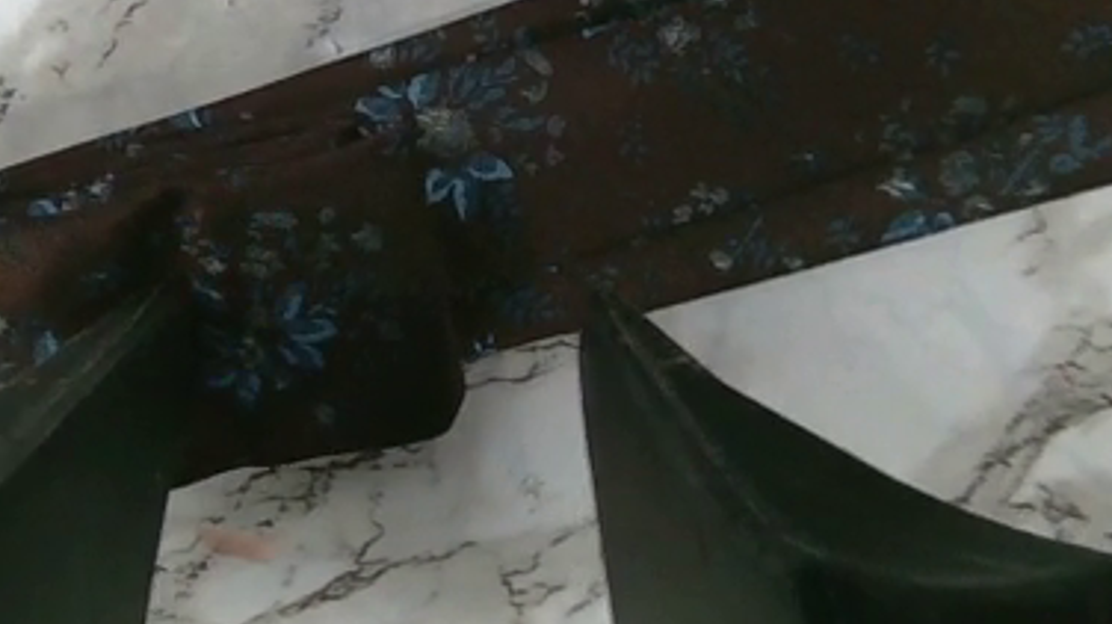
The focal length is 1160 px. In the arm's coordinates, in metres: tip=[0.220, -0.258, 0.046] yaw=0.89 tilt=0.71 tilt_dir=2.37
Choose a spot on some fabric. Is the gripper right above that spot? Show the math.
Fabric: pixel (1072, 1)
Going straight down, the gripper lands at: (375, 322)
Offset right in the picture ≈ 0.104 m
Offset up in the picture ≈ 0.040 m
Picture right, in the arm's axes = (cos(yaw), sin(yaw)) = (cos(0.89), sin(0.89)) = (0.629, 0.777)
Picture up, in the arm's axes = (-sin(yaw), cos(yaw)) = (-0.777, 0.629)
Move = offset right × picture right + offset up × picture up = 0.104 × (0.629, 0.777) + 0.040 × (-0.777, 0.629) = (0.034, 0.106) m
New position = tip + move = (0.220, -0.258) + (0.034, 0.106) = (0.254, -0.152) m
Distance to move = √(0.034² + 0.106²) = 0.111 m
Lined up (within 0.02 m)? 0.111 ≥ 0.02, so no
